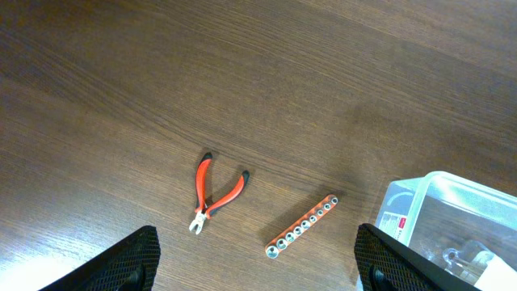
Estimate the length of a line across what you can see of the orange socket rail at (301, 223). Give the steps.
Real span ~ 12.3 cm
Endpoints: (266, 254), (335, 196)
Span in pixels = sqrt((335 - 266)**2 + (254 - 196)**2) = 90 px
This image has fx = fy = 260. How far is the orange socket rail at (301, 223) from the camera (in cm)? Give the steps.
Depth = focal length * real span / span in pixels = 260 * 12.3 / 90 = 35.5 cm
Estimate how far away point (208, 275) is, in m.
0.35
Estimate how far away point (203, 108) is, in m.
0.39
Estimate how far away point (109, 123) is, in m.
0.38
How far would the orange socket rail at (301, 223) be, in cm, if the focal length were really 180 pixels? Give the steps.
Depth = focal length * real span / span in pixels = 180 * 12.3 / 90 = 24.6 cm
